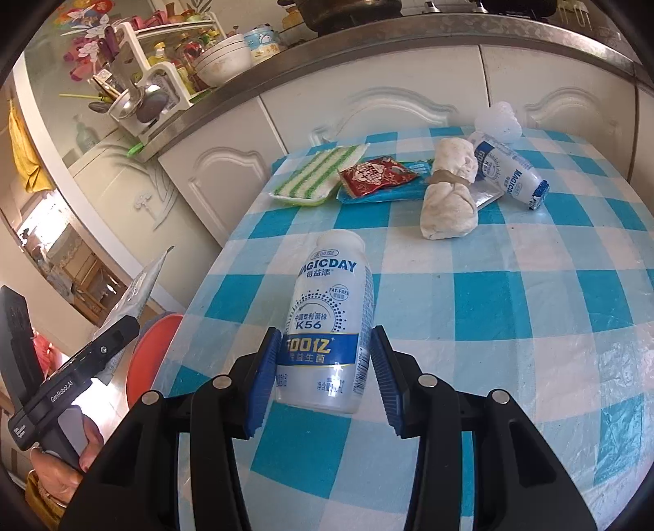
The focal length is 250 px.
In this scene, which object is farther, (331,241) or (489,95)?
(489,95)

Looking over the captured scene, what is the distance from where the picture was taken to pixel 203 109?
15.83 inches

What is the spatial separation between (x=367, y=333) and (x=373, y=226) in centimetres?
14.8

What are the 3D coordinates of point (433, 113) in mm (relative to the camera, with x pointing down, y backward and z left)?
(-273, -347, -182)

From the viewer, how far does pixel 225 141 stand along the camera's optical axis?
1.593ft

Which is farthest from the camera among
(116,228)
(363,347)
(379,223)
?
(116,228)

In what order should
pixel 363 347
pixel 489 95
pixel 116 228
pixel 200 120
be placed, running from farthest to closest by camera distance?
pixel 116 228
pixel 200 120
pixel 489 95
pixel 363 347

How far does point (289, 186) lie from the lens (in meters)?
0.304

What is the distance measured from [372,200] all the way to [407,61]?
0.280 metres

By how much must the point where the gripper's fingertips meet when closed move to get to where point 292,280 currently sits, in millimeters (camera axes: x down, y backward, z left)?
(-28, -96, 34)

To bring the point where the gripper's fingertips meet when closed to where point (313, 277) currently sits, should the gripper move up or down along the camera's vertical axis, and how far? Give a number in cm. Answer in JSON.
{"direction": "up", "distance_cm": 3.4}

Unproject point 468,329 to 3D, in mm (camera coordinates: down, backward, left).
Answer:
(38, -142, -91)

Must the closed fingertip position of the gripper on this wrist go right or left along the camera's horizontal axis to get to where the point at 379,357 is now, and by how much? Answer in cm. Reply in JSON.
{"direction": "right", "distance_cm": 1.9}

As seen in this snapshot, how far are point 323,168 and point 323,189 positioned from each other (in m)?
0.052

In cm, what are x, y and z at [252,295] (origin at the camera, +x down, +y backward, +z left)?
(2.3, -23.0, 7.2)

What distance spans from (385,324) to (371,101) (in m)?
0.386

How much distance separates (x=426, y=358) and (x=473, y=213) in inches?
4.67

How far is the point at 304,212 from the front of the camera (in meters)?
0.294

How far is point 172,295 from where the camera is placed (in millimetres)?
688

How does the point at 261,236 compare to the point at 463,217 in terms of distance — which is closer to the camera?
the point at 463,217

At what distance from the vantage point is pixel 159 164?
24.66 inches

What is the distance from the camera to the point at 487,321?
14.1 centimetres

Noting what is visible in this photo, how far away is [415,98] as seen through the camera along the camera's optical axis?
336 millimetres

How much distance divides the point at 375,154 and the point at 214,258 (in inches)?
29.60

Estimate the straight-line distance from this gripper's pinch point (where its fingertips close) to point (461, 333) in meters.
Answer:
0.086

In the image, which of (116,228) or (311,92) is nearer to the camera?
(311,92)

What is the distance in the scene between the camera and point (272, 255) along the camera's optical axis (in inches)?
10.21
